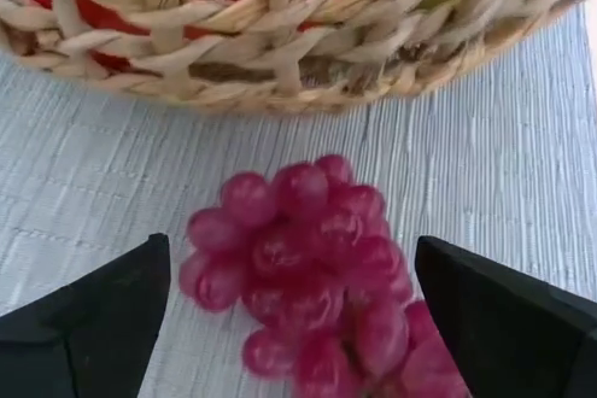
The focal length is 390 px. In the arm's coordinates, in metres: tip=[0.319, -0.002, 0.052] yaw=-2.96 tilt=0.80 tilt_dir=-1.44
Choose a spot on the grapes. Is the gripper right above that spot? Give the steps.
Grapes: at (314, 267)
Spot straight below the gripper: (294, 261)
Gap right in the image ≈ 0.007 m
Gap up in the image ≈ -0.001 m
Image right, in the arm's axes = (cos(yaw), sin(yaw)) = (cos(-2.96), sin(-2.96)) = (-0.984, -0.181)
Image up, in the arm's axes = (-sin(yaw), cos(yaw)) = (0.181, -0.984)
Move = gap right × image right + gap up × image up = 0.007 × (-0.984, -0.181) + (-0.001) × (0.181, -0.984) = (-0.007, 0.000) m
Goal = tip + move = (0.319, -0.002) + (-0.007, 0.000) = (0.312, -0.002) m
Length of the move = √((-0.007)² + 0.000²) = 0.007 m
Lined up (within 0.02 m)? 0.007 < 0.02, so yes
